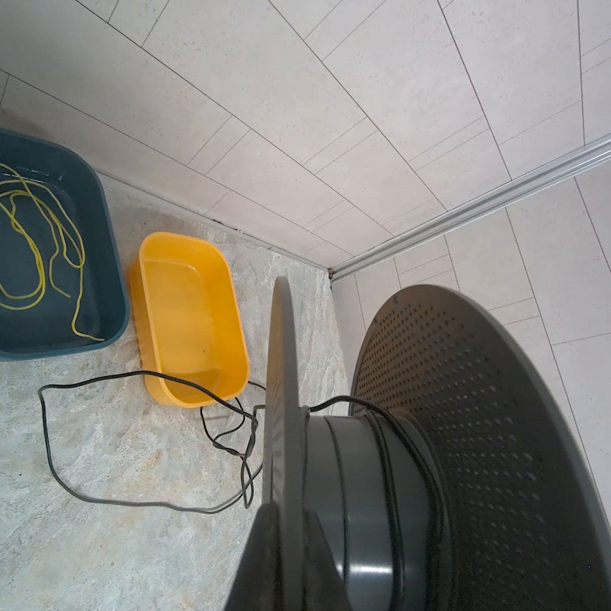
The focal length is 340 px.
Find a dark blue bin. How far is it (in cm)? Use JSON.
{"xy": [29, 334], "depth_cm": 39.9}
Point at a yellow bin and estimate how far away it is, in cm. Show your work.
Position in the image: (182, 287)
Edge pixels: (135, 327), (238, 307)
Size in pixels = √((238 - 135)² + (327 - 307)²) = 105 px
Real size ≈ 17.0 cm
Distance = focal length · real size / size in pixels = 340 · 17.0 / 105 = 55.0 cm
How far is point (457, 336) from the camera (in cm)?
11.8
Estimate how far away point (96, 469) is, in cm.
42.1
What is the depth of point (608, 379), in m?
0.630
